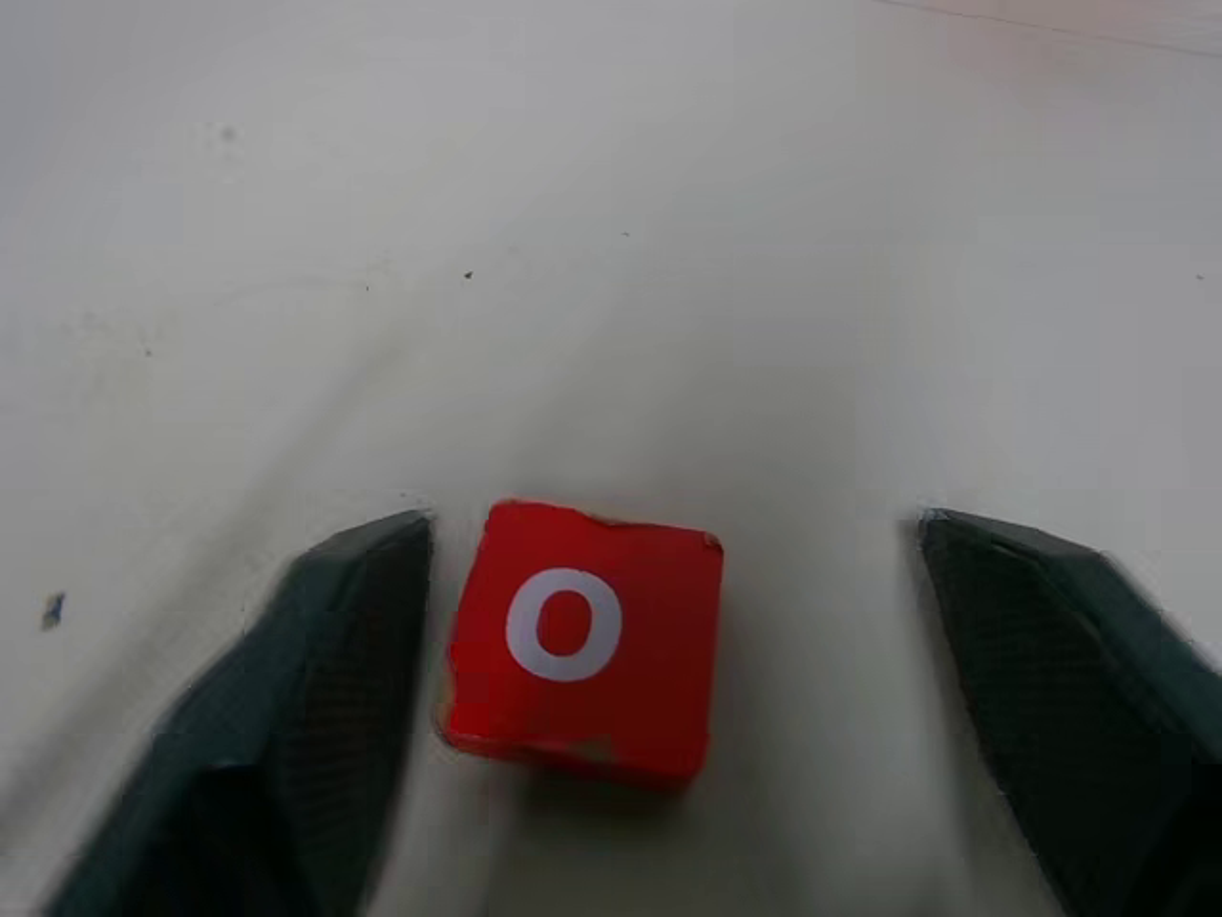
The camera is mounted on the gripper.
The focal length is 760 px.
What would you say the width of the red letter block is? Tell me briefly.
That'd be about 3.0cm.
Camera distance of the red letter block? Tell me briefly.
It's about 8.6cm away.
